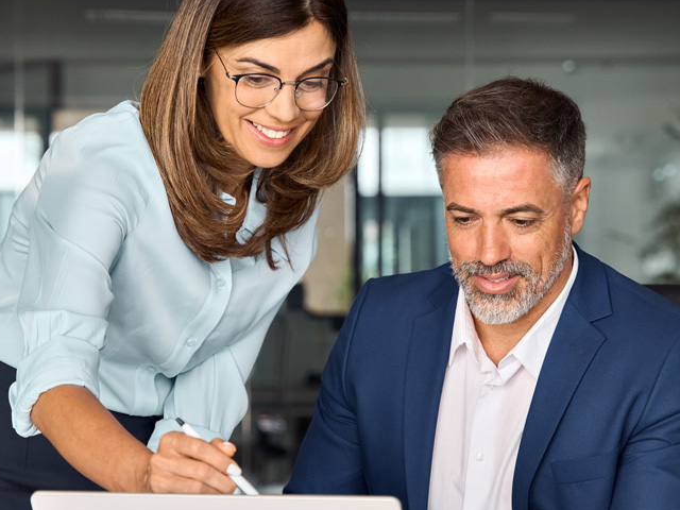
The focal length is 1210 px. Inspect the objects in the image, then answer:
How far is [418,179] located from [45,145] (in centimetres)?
145

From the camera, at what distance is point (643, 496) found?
5.21ft

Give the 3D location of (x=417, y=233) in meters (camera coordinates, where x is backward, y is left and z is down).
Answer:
(-4.75, -0.30, -0.08)

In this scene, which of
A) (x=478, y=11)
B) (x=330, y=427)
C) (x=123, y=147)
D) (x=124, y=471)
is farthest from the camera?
(x=478, y=11)

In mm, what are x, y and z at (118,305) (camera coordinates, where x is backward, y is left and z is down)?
(-1632, 299, 68)

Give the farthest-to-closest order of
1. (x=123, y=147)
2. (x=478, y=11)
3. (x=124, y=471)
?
(x=478, y=11)
(x=123, y=147)
(x=124, y=471)

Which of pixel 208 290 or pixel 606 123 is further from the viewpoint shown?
pixel 606 123

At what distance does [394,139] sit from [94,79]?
120cm

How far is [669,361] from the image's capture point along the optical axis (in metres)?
1.71

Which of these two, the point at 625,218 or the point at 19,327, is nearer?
the point at 19,327

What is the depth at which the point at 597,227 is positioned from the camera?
4803 mm

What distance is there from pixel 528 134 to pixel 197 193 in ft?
1.77

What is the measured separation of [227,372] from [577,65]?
133 inches

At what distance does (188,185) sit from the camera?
1562mm

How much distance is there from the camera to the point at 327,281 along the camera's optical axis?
4.75 metres

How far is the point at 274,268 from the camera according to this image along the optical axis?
67.6 inches

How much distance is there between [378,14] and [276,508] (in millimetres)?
3964

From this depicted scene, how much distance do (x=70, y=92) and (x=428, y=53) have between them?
1.41m

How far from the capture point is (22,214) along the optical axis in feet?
5.46

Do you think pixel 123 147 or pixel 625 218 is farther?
pixel 625 218

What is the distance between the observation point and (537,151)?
1.82 metres

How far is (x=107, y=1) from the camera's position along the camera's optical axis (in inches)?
186

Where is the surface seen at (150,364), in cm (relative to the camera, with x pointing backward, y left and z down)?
(-171, 27, 16)
